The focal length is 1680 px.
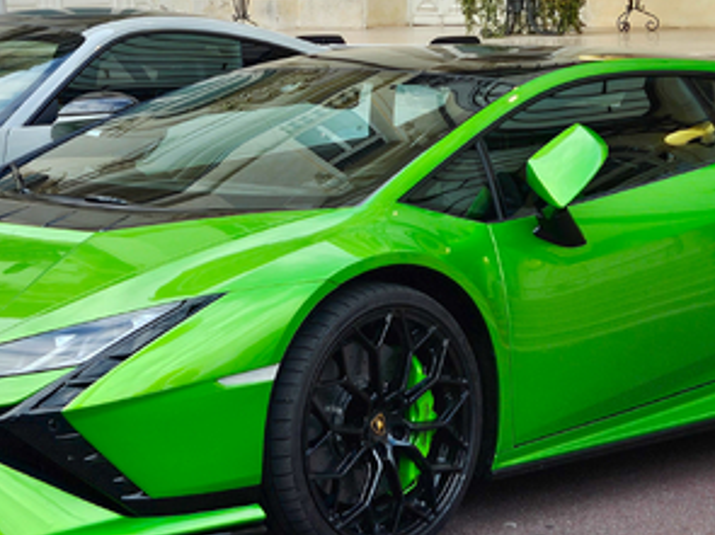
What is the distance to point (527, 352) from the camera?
4291 mm

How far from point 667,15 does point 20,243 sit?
34.4 ft

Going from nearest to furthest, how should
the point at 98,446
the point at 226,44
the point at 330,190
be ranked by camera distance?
the point at 98,446 < the point at 330,190 < the point at 226,44

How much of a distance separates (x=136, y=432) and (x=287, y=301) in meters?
0.47

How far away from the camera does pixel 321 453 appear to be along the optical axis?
156 inches

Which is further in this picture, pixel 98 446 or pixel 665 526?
pixel 665 526

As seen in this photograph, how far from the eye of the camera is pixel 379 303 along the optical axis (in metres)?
4.01

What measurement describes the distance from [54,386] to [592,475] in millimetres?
1837

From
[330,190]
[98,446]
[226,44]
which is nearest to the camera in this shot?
[98,446]

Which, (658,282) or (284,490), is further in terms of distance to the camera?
(658,282)

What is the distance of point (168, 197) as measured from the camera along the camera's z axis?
4441mm

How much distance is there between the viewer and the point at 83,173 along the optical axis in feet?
15.8

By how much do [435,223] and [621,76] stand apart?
3.14 feet

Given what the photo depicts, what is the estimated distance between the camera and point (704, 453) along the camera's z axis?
510cm

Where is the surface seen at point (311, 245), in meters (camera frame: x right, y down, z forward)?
(-0.11, -0.05, 3.98)

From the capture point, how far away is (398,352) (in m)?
4.08

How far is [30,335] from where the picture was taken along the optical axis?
374 centimetres

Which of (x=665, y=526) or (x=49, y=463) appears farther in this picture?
(x=665, y=526)

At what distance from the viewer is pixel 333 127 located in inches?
183

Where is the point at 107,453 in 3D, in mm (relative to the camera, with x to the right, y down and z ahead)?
(-539, 403, 3631)

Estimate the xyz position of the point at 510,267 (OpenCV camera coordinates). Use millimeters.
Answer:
(383, -1, 4284)

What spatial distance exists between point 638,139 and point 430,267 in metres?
0.98

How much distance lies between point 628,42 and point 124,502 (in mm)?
9527
